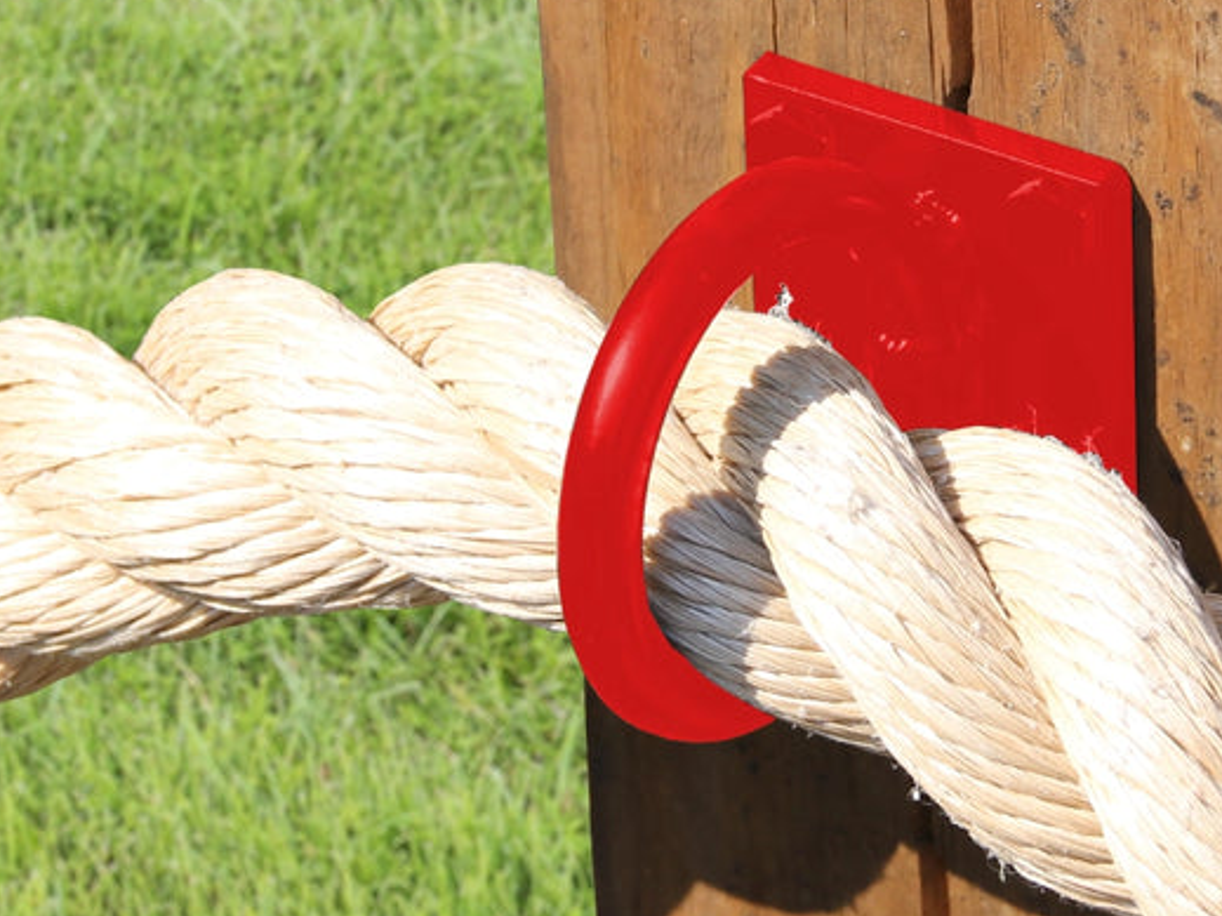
A grasp on the red mounting bracket requires a jaw opening of about 0.085 m.
The red mounting bracket has a depth from the camera of 0.771 m.
